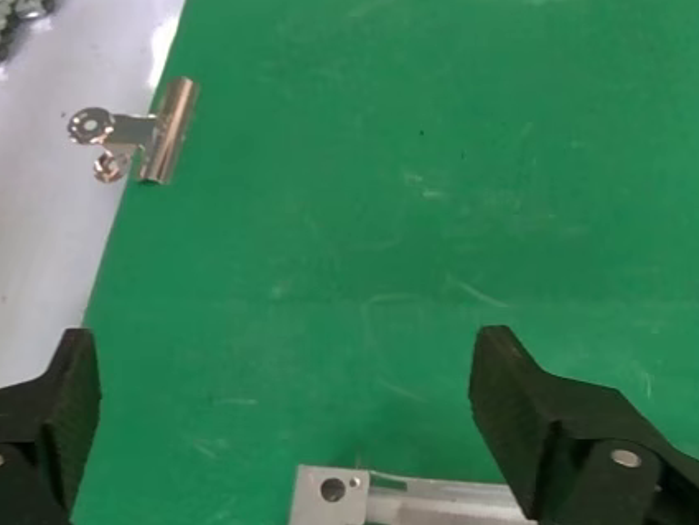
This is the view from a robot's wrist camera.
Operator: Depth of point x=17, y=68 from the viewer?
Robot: Approximately 643mm
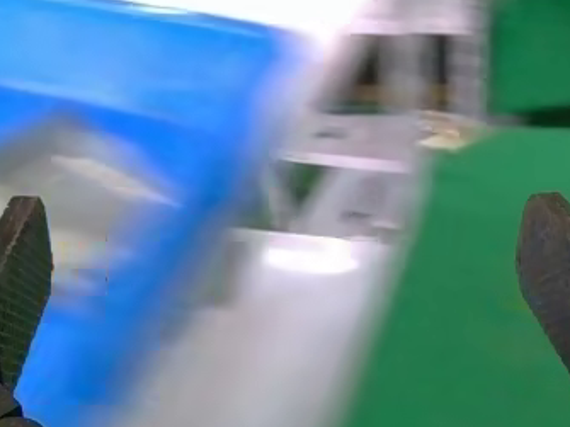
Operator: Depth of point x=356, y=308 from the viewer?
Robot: Approximately 863mm
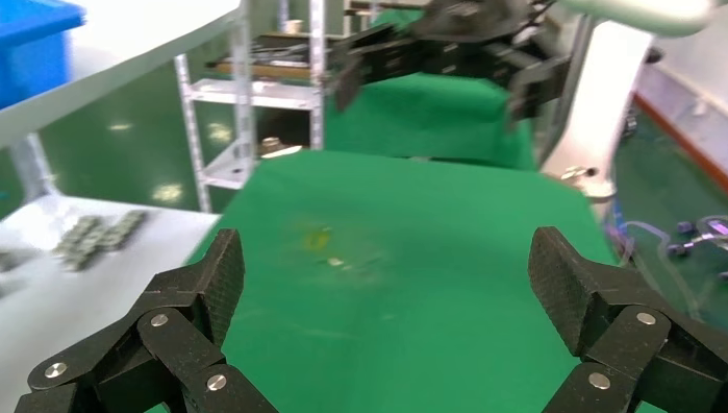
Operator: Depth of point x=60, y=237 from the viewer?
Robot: Approximately 834mm
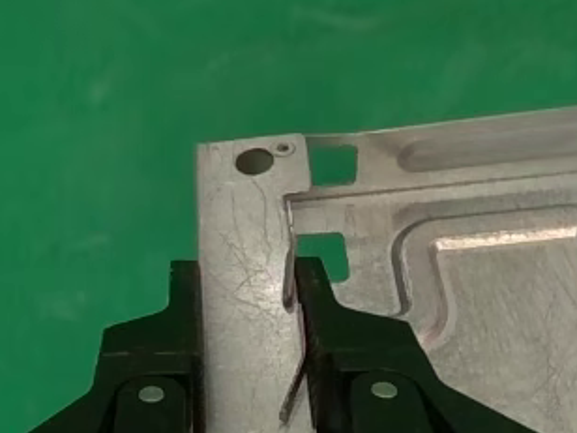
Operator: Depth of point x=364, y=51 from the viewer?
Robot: Approximately 262mm
